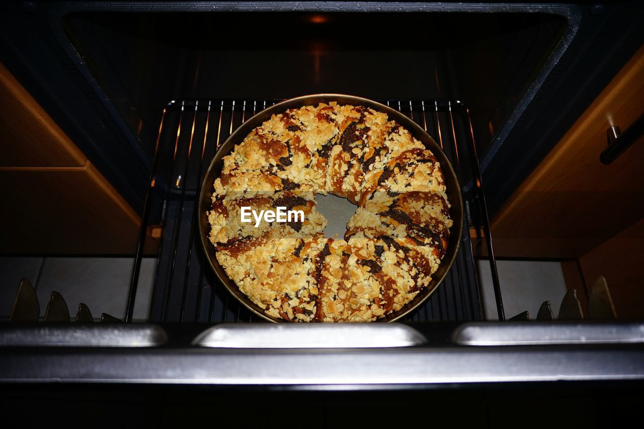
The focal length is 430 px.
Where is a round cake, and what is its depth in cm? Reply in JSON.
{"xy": [297, 230], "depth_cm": 42.6}
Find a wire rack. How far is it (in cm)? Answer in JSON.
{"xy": [180, 220], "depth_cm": 53.4}
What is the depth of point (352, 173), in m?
0.446
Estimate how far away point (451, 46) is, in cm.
63.9
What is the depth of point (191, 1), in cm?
30.7
